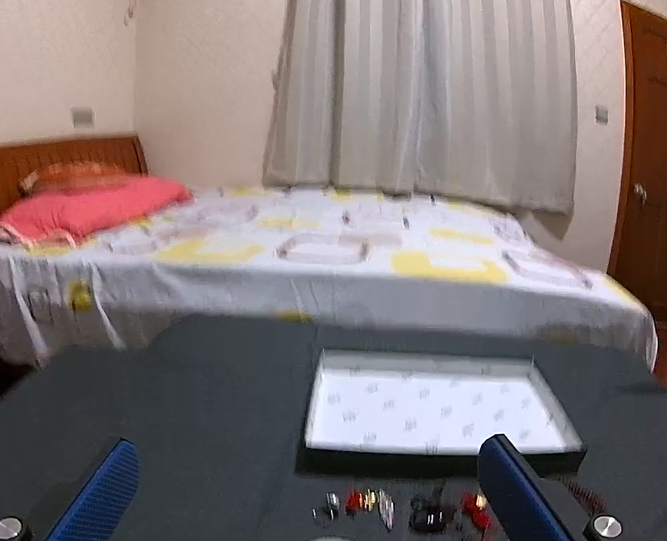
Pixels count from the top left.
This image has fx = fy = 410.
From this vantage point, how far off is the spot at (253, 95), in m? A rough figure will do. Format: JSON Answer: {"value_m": 2.2}
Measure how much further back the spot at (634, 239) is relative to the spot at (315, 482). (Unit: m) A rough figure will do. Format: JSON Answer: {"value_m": 1.7}
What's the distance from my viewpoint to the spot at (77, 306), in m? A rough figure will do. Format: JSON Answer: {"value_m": 0.9}
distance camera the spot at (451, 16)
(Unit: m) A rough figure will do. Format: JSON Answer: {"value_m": 1.8}
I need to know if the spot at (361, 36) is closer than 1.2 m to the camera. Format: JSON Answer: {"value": false}
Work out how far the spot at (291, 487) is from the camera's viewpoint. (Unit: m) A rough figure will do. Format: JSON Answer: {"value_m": 0.4}
